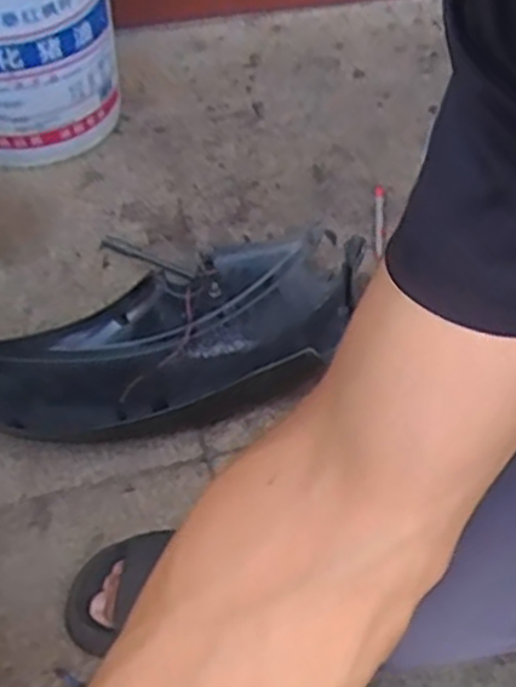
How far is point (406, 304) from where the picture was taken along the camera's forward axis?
0.25 metres

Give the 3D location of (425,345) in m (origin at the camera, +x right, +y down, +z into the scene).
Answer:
(0.052, 0.001, 0.252)

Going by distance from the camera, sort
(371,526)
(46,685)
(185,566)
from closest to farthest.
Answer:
1. (371,526)
2. (185,566)
3. (46,685)

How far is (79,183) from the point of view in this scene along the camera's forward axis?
1109 mm

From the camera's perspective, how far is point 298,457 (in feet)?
0.99

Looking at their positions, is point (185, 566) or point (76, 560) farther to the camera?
point (76, 560)

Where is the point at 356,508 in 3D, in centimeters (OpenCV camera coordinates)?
(3.5, 5.7, 28.3)

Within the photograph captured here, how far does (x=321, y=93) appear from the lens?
1.27m

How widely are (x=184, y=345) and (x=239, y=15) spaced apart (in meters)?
0.65

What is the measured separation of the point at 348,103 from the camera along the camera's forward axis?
1243 millimetres

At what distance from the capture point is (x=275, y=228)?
42.60 inches

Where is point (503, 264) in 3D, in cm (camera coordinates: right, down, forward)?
(7.3, -2.3, 24.0)

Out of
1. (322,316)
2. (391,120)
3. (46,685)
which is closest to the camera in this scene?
(46,685)

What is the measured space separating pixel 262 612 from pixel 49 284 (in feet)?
2.55

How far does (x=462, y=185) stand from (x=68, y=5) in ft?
2.85

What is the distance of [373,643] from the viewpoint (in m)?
0.30

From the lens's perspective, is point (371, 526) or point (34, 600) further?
point (34, 600)

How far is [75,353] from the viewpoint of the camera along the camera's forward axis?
93.2cm

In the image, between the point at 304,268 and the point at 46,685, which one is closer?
the point at 46,685

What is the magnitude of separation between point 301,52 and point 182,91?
8.29 inches

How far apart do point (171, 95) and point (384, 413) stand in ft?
3.42

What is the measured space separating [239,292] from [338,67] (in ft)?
1.69

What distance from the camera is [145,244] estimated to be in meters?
1.06
